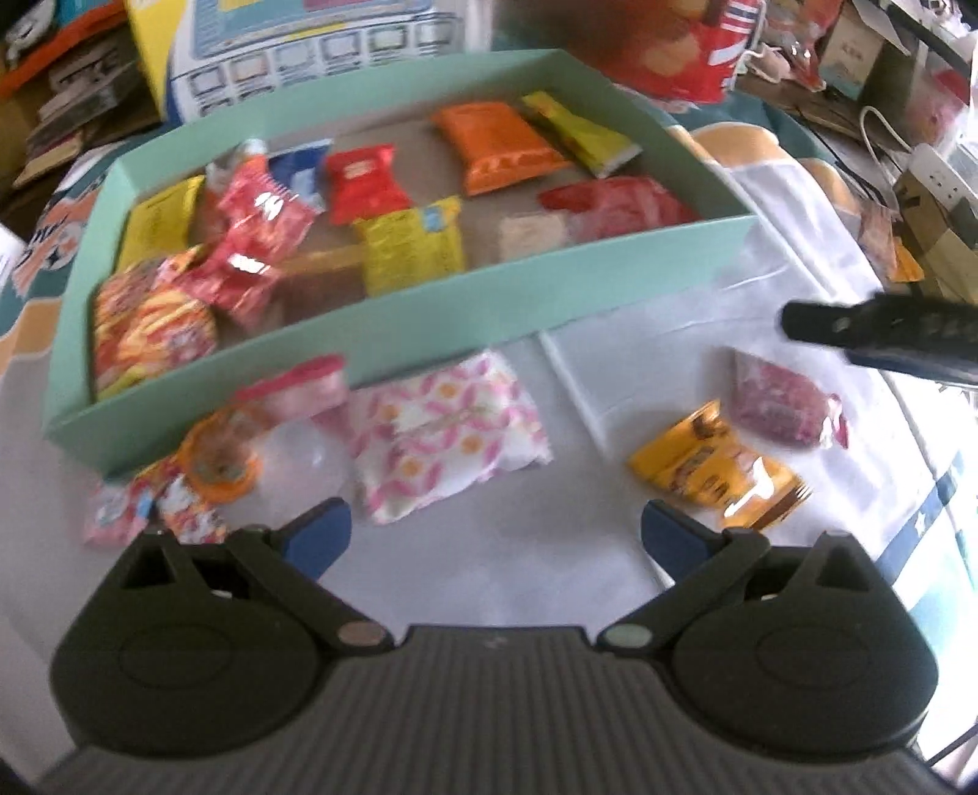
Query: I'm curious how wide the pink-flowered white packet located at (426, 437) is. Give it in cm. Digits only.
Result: 5.6
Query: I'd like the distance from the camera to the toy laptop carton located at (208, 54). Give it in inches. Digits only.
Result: 9.8
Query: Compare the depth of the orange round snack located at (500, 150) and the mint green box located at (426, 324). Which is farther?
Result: orange round snack
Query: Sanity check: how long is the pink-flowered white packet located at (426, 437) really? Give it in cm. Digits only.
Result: 8.7
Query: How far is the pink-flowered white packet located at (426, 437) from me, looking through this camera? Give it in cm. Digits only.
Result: 19.6
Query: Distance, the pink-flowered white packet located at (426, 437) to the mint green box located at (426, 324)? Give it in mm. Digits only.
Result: 49
